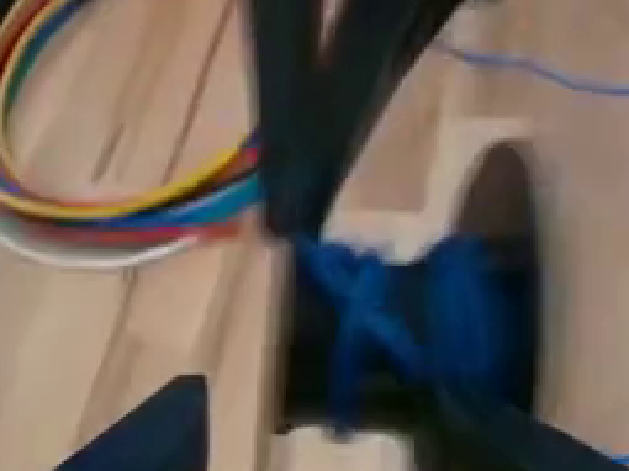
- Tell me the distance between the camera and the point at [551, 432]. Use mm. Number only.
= 85
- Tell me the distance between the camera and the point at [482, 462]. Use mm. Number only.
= 82
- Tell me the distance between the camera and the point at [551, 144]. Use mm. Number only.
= 372
